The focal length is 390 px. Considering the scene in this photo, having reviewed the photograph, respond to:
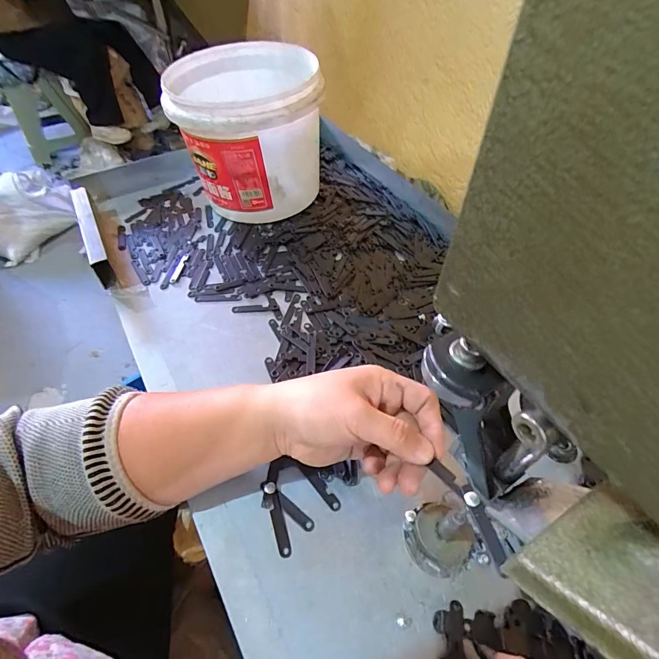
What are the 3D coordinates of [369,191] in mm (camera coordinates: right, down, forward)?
(58, -198, 565)

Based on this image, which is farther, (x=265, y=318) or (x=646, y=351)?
(x=265, y=318)

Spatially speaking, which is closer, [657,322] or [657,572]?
[657,322]

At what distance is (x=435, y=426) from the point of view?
26.6cm

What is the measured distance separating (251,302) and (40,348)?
4.951ft

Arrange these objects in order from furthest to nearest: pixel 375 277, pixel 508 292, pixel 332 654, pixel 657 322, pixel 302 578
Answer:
pixel 375 277
pixel 302 578
pixel 332 654
pixel 508 292
pixel 657 322

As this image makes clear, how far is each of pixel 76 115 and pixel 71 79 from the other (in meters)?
0.189

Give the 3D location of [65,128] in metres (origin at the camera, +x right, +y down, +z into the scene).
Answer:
(-1.445, -1.099, 2.144)

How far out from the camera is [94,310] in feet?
5.106

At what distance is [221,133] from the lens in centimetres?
42.1

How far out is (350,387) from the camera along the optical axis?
26.1 cm

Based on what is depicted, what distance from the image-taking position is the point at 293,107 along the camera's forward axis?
427 millimetres

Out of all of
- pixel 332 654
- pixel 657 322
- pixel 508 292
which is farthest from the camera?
pixel 332 654

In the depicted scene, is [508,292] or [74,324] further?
[74,324]

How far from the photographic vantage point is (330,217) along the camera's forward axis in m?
0.526

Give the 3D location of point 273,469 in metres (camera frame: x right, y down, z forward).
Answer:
(-0.045, 0.112, 0.314)

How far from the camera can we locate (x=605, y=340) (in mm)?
74

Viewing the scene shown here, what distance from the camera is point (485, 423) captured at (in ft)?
0.661

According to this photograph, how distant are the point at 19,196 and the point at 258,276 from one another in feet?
5.946

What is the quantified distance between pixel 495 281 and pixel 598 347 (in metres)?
0.025

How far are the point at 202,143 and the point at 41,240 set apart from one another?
171.5cm

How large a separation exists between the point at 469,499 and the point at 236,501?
174mm

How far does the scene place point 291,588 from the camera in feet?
0.891
